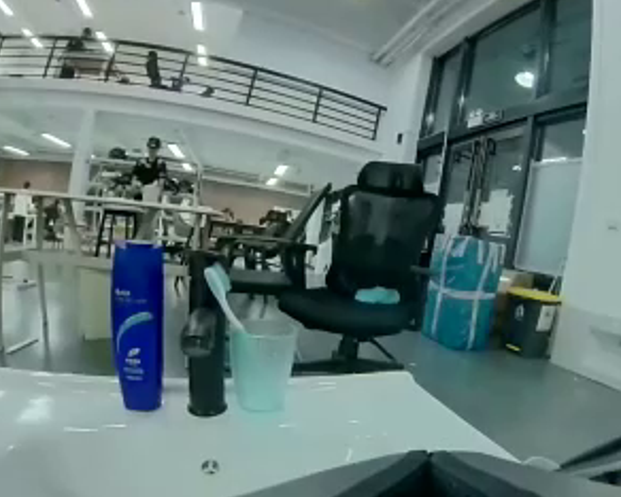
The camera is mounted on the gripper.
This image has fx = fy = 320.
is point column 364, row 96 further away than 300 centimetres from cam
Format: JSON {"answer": true}
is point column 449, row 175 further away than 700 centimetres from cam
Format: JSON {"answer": false}
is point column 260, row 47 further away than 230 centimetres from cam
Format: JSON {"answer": true}
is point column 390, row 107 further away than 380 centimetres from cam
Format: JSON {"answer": true}
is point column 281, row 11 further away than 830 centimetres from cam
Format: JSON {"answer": false}
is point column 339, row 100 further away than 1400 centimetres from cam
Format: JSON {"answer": false}
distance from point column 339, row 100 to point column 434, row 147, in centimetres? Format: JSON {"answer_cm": 205}
